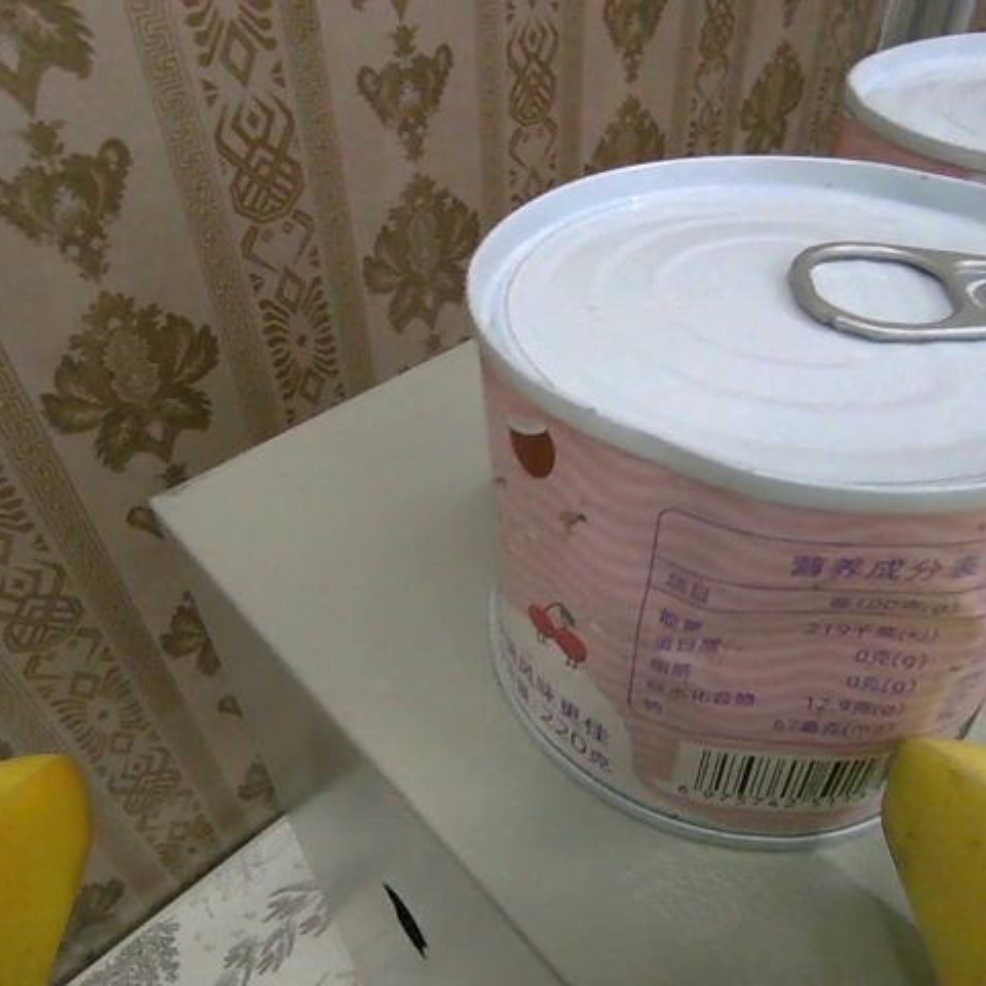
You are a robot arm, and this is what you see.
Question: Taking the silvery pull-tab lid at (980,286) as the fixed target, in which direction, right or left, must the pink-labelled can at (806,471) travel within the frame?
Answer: right

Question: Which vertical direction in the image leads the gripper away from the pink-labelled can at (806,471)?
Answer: down

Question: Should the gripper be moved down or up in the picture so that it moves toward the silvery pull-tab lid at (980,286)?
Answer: up

